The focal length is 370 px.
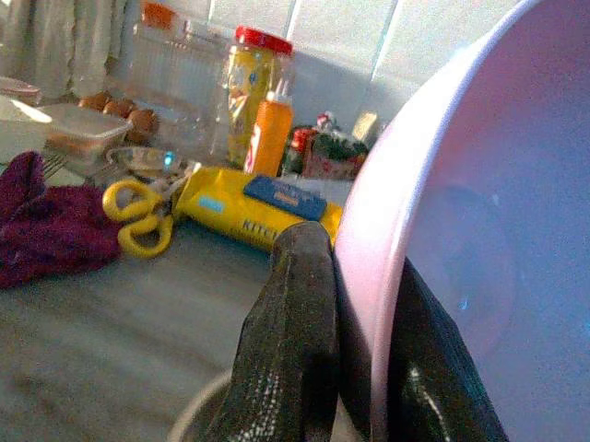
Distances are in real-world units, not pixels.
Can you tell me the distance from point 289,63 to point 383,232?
2.260 ft

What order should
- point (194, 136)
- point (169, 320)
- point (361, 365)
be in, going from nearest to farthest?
point (361, 365)
point (169, 320)
point (194, 136)

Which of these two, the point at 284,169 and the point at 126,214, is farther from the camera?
the point at 284,169

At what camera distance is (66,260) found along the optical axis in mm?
282

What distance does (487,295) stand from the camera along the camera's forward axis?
139 mm

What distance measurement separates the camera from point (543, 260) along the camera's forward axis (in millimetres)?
139

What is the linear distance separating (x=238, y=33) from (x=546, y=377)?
0.66m

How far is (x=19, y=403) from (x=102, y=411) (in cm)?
4.0

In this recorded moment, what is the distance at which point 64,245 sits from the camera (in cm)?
28.3

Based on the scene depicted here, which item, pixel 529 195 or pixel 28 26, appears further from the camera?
pixel 28 26

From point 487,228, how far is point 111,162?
1.545 feet

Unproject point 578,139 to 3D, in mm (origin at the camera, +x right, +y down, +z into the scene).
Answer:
(94, -25, 123)

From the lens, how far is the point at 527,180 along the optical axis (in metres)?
0.13

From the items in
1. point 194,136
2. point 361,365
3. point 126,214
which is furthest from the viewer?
point 194,136

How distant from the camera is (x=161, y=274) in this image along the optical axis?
329 mm

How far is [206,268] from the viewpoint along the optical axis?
0.36 meters

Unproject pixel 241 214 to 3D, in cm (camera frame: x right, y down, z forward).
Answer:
(-5.4, -0.1, 38.6)

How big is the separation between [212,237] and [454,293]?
317 millimetres

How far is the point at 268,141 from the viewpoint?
531 millimetres

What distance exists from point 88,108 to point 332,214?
48.7cm

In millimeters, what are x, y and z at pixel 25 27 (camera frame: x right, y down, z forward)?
(-618, -434, 864)

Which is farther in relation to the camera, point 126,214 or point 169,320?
point 126,214

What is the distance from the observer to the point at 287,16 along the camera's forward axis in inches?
27.80
